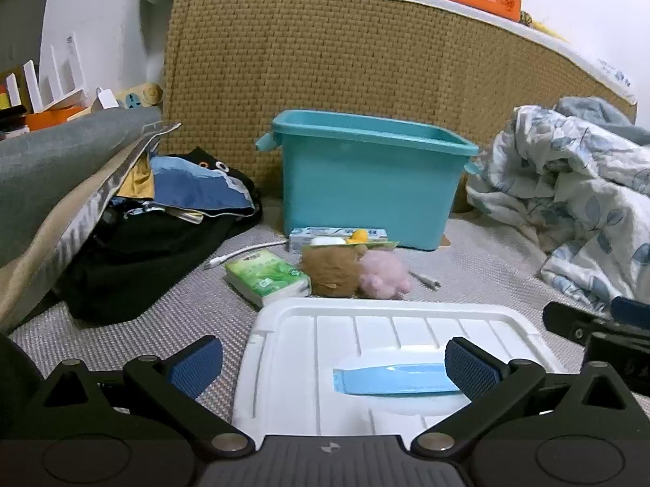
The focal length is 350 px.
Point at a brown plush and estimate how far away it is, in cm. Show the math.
Location: (331, 268)
Endpoints: (303, 271), (359, 271)
Span in the image = 359 - 303 = 56 px
Real span ≈ 5.4 cm
Distance = focal length · real span / span in the image = 350 · 5.4 / 56 = 33.8 cm
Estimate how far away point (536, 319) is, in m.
0.34
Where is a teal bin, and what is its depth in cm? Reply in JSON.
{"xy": [352, 170], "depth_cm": 41.8}
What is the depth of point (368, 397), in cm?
22.2
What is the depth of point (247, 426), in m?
0.18
